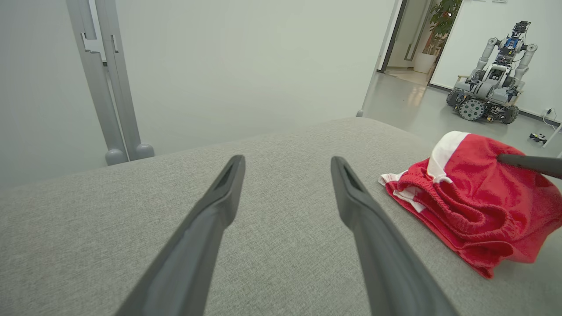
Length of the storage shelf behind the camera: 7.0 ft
1. In terms of distance from the camera, by what margin does the spot at pixel (329,70) exceed the garment at pixel (474,206)? Measure in inches.
24.5
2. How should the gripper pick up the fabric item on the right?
Pinch a raised fold, then lift gently.
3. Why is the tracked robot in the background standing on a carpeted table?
It's on the floor, not a table.
4. At what distance from the camera does the spot at pixel (310,292) appear? Measure in inches.
6.6
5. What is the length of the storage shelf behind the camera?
The storage shelf behind the camera is 7.0 ft long.
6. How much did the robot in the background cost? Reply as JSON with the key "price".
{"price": "can't tell from the photo"}
